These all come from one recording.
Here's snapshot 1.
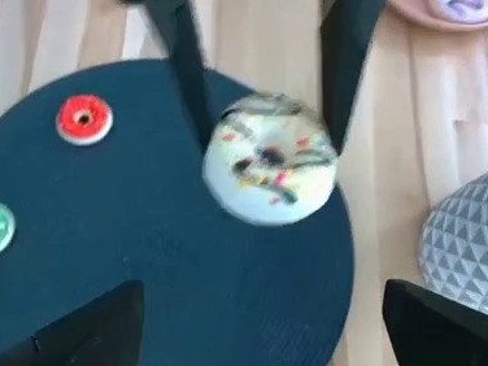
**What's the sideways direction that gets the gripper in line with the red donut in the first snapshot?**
Left

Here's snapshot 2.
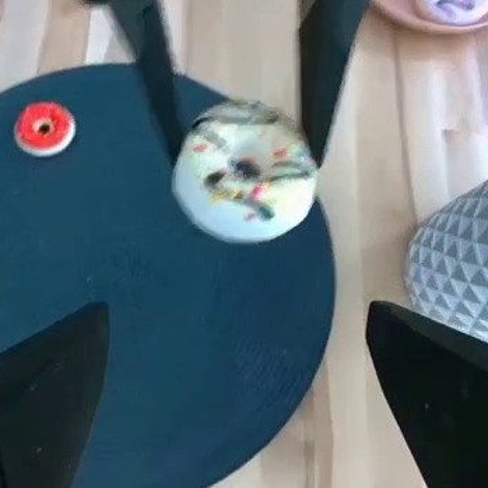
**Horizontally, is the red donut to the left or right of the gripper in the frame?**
Left

